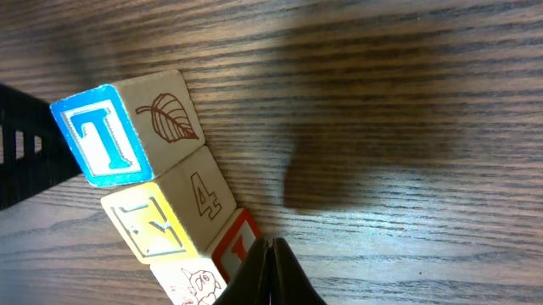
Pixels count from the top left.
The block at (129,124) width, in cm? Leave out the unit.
2.9
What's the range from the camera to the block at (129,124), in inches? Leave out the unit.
3.1
